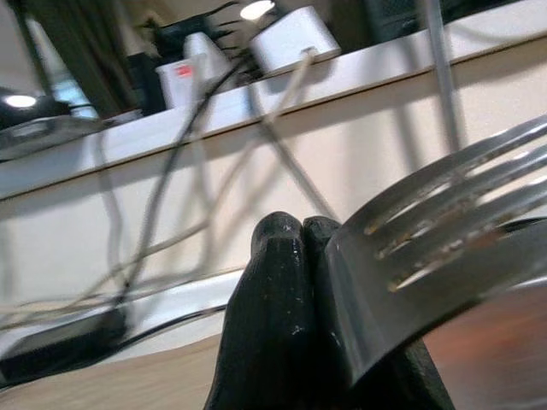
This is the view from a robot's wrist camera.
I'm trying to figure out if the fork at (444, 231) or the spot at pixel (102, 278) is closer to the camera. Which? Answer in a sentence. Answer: It's the fork at (444, 231).
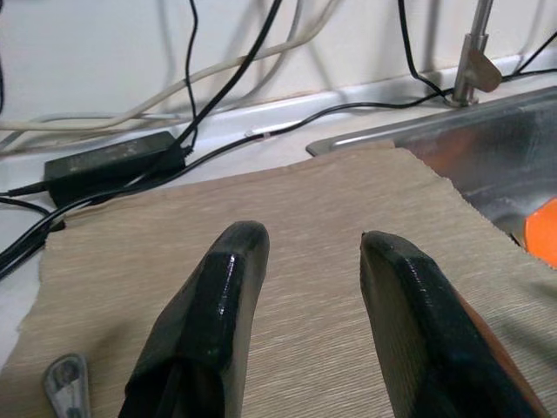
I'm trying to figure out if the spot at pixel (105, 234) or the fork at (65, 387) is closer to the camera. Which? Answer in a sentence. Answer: It's the fork at (65, 387).
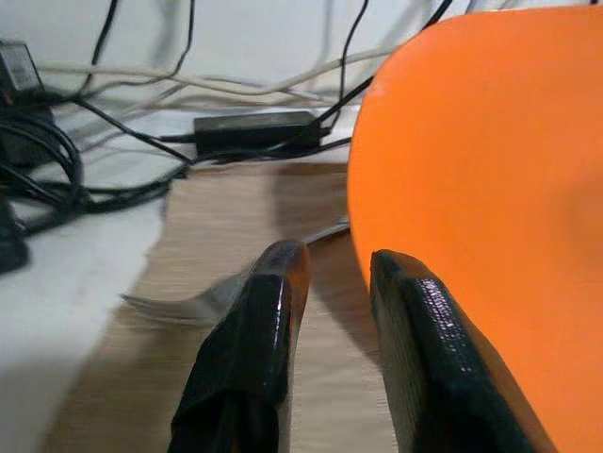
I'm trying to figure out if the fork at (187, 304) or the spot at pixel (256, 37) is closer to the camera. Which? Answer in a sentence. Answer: It's the fork at (187, 304).
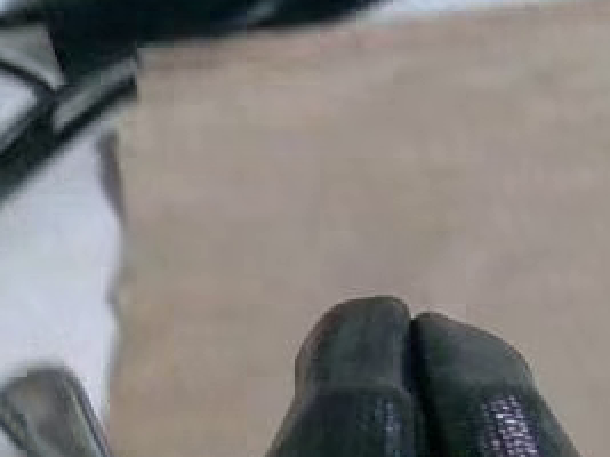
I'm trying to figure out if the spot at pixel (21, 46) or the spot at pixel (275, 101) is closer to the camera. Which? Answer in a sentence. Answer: It's the spot at pixel (275, 101).
